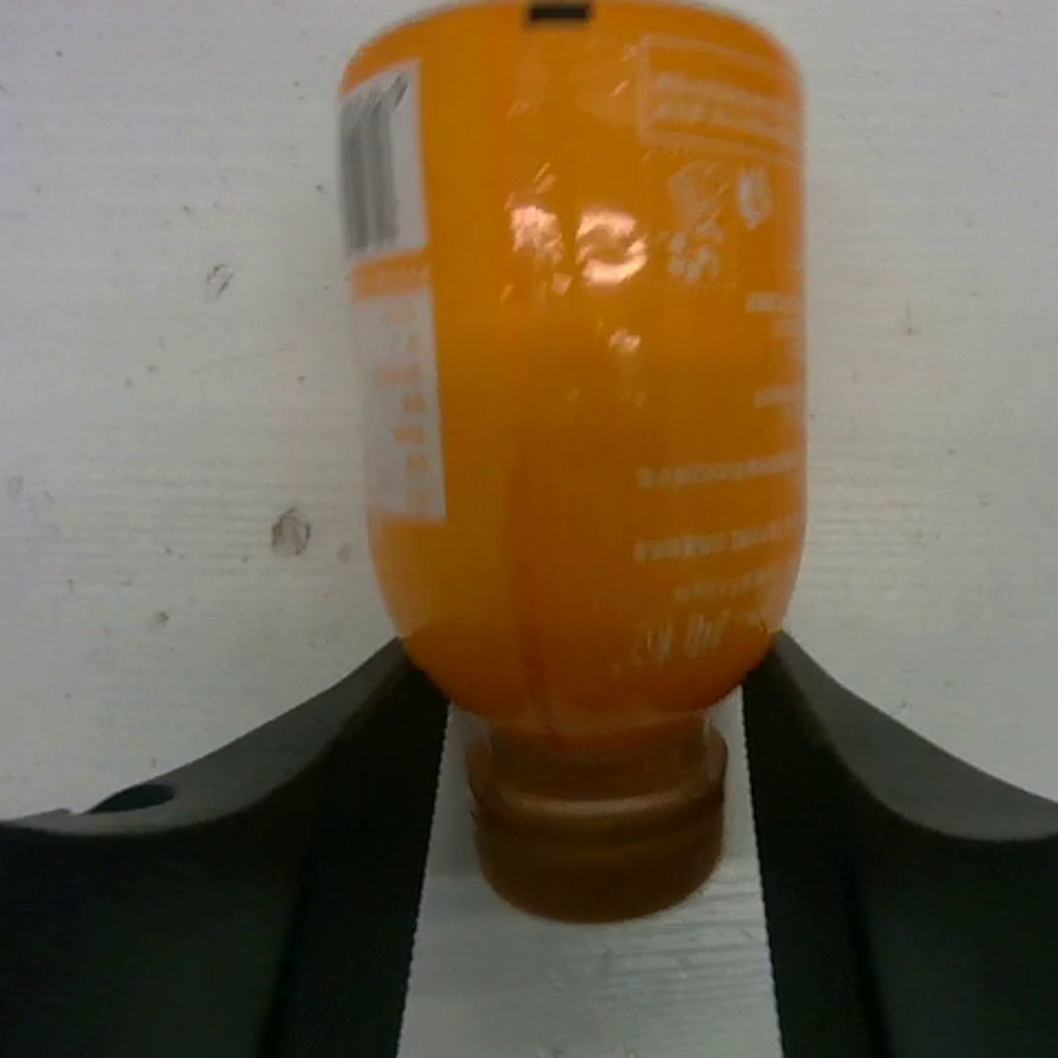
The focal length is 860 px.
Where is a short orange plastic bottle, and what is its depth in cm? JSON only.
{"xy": [571, 177], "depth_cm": 9.2}
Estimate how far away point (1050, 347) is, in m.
0.166
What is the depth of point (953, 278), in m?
0.164
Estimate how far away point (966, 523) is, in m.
0.163
